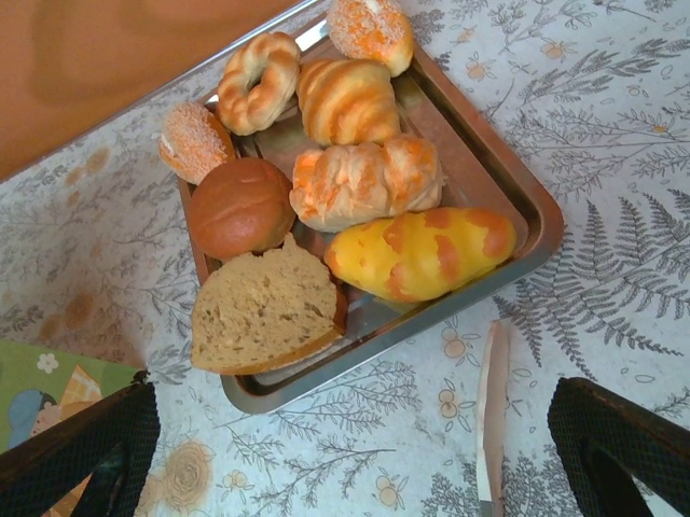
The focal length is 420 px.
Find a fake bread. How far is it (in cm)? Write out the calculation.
Pixel: (366, 181)
Edge pixels: (290, 199), (440, 166)
Apparent size = √((440 − 290)² + (199 − 166)²) = 154 px
True size ≈ 10.8 cm
Depth = focal length × true size ÷ apparent size = 420 × 10.8 ÷ 154 = 29.5 cm
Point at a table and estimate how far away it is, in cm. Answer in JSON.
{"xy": [604, 129], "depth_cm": 27.7}
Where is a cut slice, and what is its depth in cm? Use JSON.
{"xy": [267, 312], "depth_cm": 29.2}
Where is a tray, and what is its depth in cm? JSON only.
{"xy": [539, 215], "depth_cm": 26.2}
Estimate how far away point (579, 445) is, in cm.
8.6
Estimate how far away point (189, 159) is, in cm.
37.4
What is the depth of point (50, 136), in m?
0.594
